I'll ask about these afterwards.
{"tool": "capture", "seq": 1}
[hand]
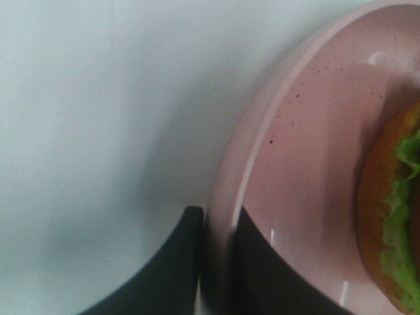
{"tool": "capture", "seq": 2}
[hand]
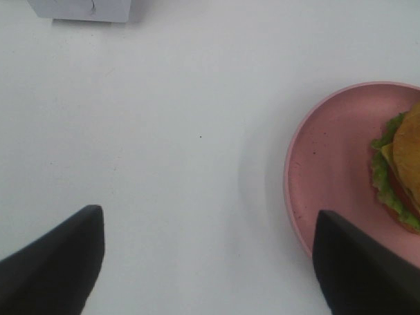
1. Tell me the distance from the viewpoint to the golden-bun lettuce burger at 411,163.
Close to 0.255 metres.
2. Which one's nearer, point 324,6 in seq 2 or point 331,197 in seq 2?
Point 331,197 in seq 2, by the look of it.
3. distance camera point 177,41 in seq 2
0.355 metres.
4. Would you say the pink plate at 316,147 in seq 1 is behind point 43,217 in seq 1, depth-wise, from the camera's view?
Yep
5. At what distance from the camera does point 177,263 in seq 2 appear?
That's 0.289 metres.
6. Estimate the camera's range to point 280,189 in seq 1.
The depth is 0.142 metres.
